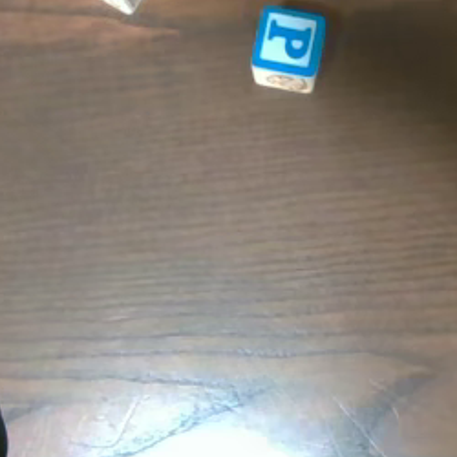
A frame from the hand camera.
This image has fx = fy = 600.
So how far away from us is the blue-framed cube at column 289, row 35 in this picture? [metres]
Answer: 0.273 metres.
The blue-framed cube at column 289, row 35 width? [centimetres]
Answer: 3.1 centimetres.
